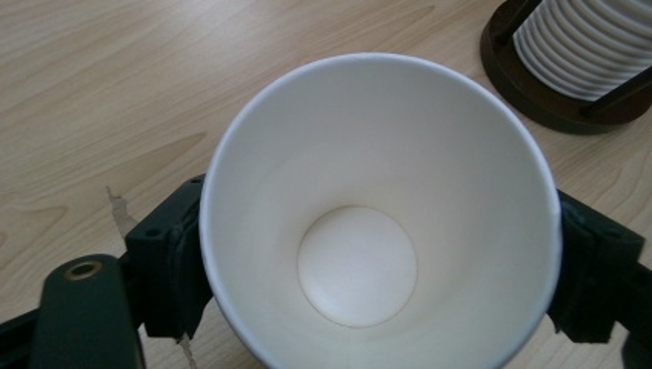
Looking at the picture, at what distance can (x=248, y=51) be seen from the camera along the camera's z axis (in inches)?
7.83

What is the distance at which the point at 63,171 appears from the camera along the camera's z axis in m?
0.161

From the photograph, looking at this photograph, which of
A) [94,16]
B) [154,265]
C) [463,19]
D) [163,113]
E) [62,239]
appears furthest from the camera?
[463,19]

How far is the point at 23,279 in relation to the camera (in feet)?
0.463

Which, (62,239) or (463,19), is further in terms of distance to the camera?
(463,19)

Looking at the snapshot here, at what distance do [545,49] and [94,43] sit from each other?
254 millimetres

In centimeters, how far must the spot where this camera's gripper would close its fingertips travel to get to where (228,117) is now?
10.1

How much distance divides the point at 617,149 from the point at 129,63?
0.288m

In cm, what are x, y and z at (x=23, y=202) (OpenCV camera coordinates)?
(-14.0, 0.8, 15.3)

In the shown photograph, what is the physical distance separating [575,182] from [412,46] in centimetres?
12.4

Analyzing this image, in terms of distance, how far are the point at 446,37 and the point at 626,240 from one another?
0.632ft

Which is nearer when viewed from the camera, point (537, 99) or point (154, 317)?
point (154, 317)

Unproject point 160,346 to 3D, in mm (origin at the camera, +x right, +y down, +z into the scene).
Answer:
(-68, 67, 136)

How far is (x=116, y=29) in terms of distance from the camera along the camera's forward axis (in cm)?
19.6

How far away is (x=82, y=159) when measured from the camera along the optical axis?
164mm

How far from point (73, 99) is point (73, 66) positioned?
22 millimetres

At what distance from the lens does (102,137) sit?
169 mm

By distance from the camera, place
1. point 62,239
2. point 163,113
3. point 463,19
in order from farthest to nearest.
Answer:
point 463,19 → point 163,113 → point 62,239

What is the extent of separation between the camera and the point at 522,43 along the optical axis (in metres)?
0.195

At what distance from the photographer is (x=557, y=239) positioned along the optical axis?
0.229 feet

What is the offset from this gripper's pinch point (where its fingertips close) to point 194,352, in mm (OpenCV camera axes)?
(-64, 67, 25)

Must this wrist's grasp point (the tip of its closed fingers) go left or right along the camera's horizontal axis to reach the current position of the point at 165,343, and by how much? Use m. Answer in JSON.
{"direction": "left", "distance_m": 0.076}

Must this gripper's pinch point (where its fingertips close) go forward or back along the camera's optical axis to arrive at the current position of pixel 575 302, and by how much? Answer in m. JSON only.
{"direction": "back", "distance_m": 0.044}

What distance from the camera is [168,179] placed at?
16.4cm

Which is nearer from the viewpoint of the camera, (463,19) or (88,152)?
(88,152)

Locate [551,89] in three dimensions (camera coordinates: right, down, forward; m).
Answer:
(0.131, -0.055, 0.192)

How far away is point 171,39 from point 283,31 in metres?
0.067
